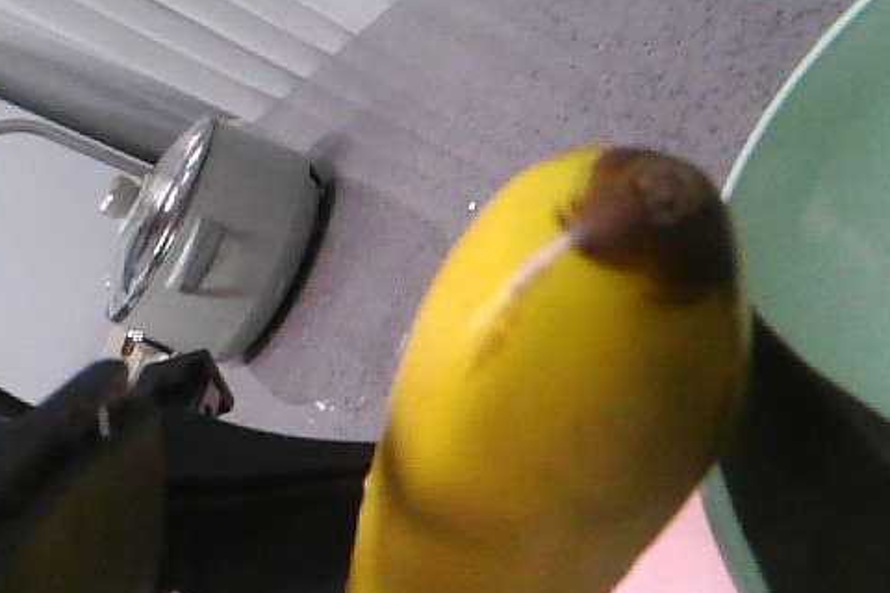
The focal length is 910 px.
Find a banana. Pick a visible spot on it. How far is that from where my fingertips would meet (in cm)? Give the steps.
Where the fingertips would meet: pixel (438, 418), depth: about 11.7 cm
Banana: pixel (566, 391), depth: about 9.6 cm
Forward = object depth - fingertip depth = 9.6 - 11.7 = -2.1 cm
Right of the fingertips: about 1.3 cm
Down from the fingertips: about -0.9 cm
Straight-line distance = sqrt(forward^2 + right^2 + down^2) = sqrt((-2.1)^2 + 1.3^2 + (-0.9)^2) = 2.6 cm
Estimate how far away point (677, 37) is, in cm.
51.4
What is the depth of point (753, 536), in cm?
10.5
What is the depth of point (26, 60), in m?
1.616
